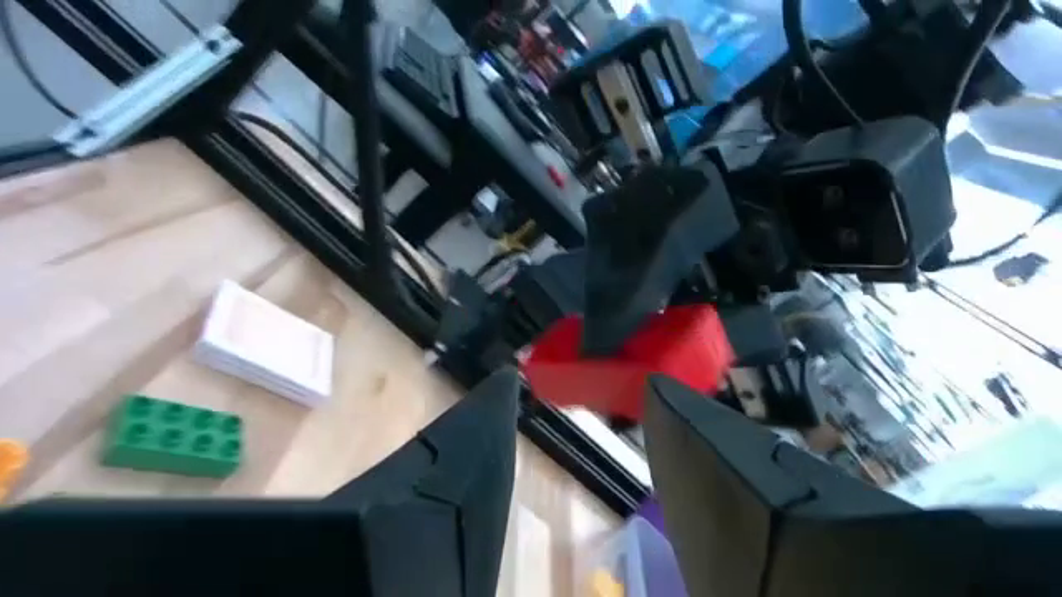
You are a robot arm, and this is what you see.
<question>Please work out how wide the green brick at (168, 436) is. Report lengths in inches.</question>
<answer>~1.4 in</answer>
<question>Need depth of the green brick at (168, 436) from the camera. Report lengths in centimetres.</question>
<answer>~27.8 cm</answer>
